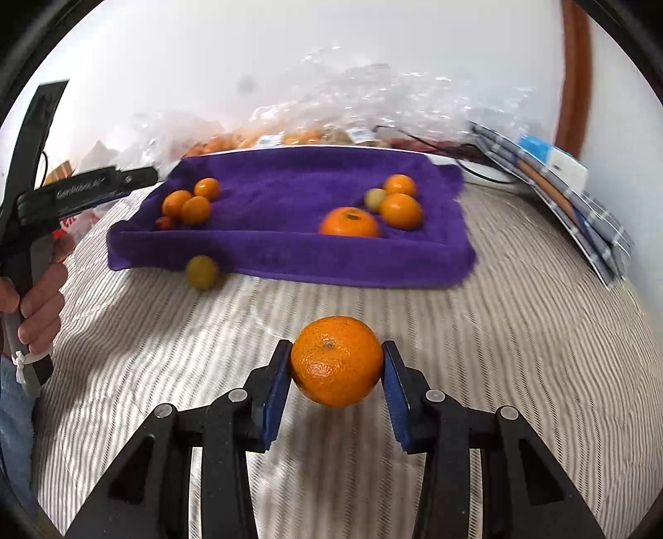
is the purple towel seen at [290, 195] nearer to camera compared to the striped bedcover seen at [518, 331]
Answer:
No
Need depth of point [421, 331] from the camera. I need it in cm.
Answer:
15.6 cm
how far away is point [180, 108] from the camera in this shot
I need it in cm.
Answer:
40.1 cm
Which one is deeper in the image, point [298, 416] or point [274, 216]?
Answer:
Point [274, 216]
